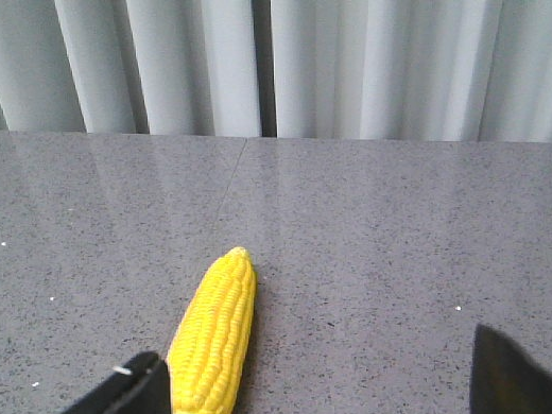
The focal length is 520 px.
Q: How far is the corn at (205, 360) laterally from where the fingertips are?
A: left 7.1 centimeters
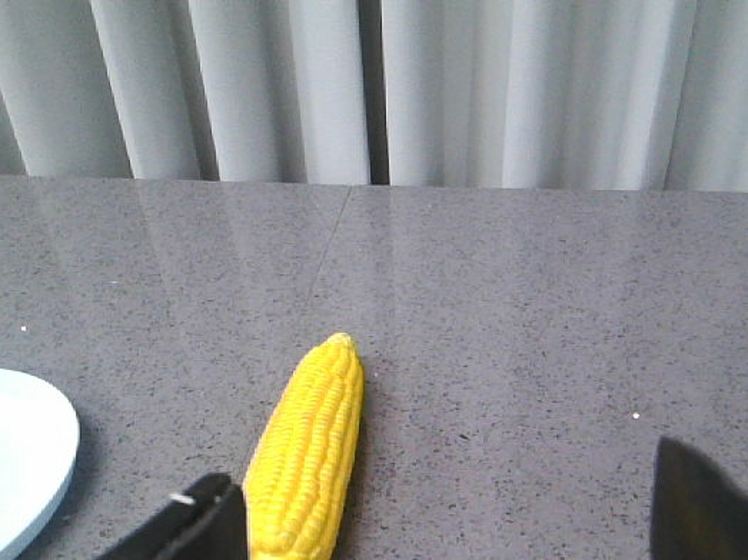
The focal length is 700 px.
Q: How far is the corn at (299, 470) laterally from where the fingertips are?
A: left 7.0 centimeters
